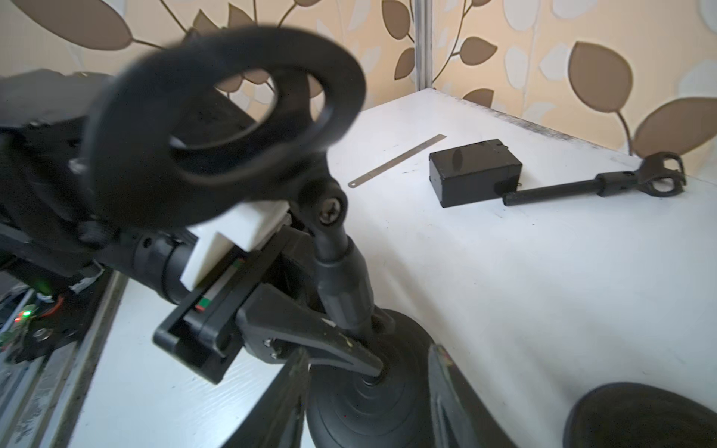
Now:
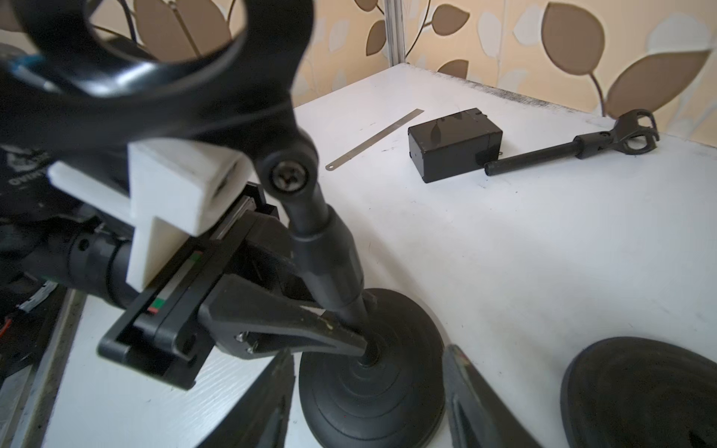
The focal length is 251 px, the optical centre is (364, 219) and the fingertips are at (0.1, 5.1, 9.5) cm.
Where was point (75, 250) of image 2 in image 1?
[140, 247]
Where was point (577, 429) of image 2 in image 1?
out of view
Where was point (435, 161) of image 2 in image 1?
[454, 188]
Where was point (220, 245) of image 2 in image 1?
[260, 256]
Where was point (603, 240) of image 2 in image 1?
[619, 281]
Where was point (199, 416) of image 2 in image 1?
[215, 408]
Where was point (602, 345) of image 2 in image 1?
[611, 388]
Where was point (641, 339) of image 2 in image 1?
[653, 387]
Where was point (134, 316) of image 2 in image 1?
[184, 312]
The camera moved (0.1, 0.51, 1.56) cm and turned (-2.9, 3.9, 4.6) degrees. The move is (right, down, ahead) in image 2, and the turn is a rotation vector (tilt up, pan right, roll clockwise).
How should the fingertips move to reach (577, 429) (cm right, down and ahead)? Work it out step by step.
In image 1: out of view, so can't triangulate
Depth by eye: about 14.3 cm
Right of the camera: about 12.2 cm
Down from the camera: about 11.2 cm
From the fingertips = (right, down, depth) - fingertips = (12.2, 11.2, 14.3) - (0.1, 5.1, 9.5) = (12.1, 6.1, 4.8) cm
Between the fingers? no
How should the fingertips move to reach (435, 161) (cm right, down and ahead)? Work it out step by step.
In image 1: (454, 188)
Lens distortion: small
Corrected for the turn = (454, 188) rotated by (2.9, -3.9, -4.6) degrees = (433, 169)
Shift in y = 169 - 161 = 8 px, too small to triangulate
Depth by eye: about 31.6 cm
Right of the camera: about 9.0 cm
Down from the camera: about -6.8 cm
From the fingertips = (right, down, depth) - fingertips = (9.0, -6.8, 31.6) - (0.1, 5.1, 9.5) = (8.9, -11.9, 22.1) cm
Between the fingers? no
